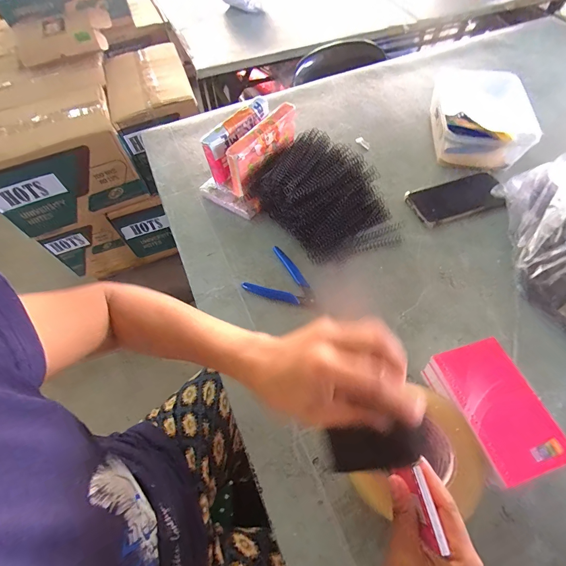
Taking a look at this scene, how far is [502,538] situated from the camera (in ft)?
1.029

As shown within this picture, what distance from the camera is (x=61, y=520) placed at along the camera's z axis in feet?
0.681

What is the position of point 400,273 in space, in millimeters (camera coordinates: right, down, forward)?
(182, -15, 480)

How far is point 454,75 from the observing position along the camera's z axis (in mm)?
755

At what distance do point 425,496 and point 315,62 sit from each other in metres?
1.236

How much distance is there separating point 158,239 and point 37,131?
560 millimetres

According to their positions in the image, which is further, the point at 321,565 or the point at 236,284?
the point at 236,284

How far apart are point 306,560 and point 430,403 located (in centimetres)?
20.5

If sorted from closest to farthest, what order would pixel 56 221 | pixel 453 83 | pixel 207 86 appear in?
pixel 453 83 < pixel 56 221 < pixel 207 86

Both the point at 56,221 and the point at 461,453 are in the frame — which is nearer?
the point at 461,453

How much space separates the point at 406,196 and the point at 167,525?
59.9 centimetres

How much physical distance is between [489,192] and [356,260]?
0.283 meters

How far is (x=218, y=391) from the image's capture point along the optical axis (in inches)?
20.57

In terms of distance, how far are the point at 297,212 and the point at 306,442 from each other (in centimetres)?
32.6

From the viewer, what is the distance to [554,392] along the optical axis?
15.12 inches

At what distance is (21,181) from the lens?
1043 mm

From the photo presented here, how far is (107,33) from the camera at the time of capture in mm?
1481

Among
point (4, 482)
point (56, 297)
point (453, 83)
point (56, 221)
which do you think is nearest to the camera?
point (4, 482)

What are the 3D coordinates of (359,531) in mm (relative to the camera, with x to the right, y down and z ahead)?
(78, 256, 318)

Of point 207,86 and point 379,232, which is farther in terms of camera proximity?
point 207,86

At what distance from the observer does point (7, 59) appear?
1509 millimetres

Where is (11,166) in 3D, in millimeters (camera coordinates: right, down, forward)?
(-896, -383, 1020)

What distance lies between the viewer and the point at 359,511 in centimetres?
32.5
